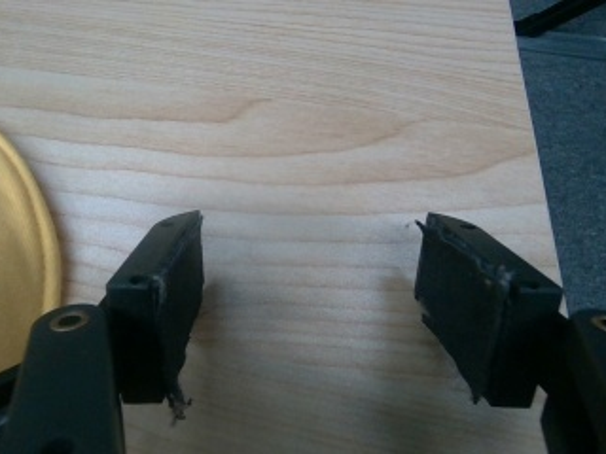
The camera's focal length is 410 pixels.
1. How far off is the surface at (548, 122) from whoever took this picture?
96.7 cm
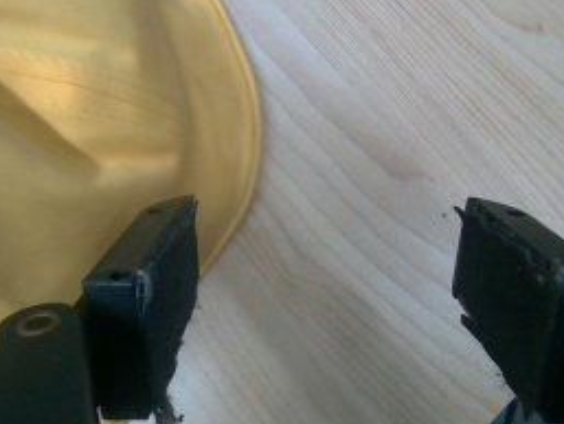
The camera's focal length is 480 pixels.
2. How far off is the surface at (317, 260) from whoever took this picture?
20.1 cm
